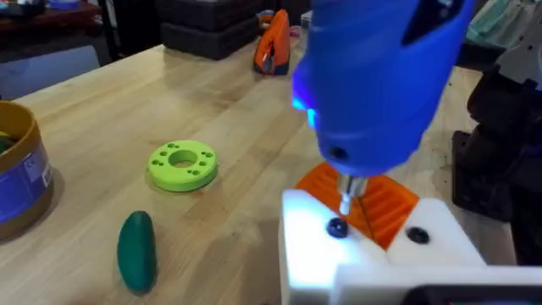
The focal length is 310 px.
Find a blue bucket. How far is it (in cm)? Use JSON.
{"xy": [19, 181], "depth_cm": 29.3}
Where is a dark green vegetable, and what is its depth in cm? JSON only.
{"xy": [137, 248], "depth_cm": 28.7}
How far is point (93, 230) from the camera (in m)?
0.33
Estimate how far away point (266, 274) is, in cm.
30.9
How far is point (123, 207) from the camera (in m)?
0.36
